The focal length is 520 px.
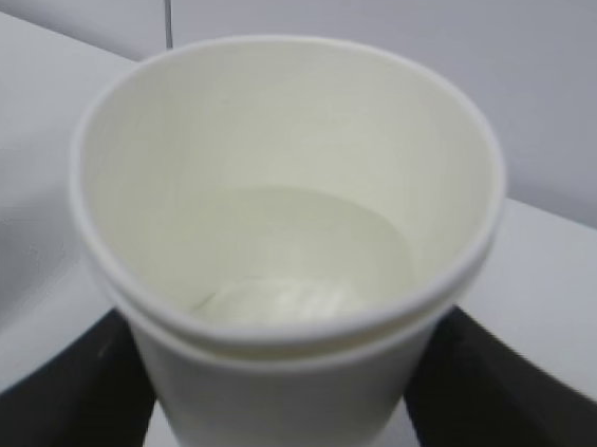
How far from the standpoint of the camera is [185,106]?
0.11 meters

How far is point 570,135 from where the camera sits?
31.9cm

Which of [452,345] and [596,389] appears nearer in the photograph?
[452,345]

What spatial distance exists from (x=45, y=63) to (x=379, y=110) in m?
0.42

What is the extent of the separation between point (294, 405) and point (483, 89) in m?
0.30

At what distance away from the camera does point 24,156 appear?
32.6 centimetres

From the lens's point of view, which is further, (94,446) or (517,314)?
(517,314)

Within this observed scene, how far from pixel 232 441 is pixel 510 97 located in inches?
11.74

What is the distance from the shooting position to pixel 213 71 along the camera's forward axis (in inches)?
4.19

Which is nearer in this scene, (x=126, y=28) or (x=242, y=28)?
(x=242, y=28)

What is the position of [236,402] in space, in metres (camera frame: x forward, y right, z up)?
(0.075, -0.009, -0.025)

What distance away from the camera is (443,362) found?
0.10 meters

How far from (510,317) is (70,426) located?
0.21 metres

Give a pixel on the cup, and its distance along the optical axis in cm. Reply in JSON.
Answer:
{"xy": [284, 395], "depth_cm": 7.2}

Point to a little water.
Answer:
[299, 261]

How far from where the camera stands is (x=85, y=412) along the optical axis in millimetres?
74

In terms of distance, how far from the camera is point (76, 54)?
0.46 m

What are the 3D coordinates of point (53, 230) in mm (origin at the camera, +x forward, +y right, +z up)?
(271, -129, -4)

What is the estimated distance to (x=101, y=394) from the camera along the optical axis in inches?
3.22
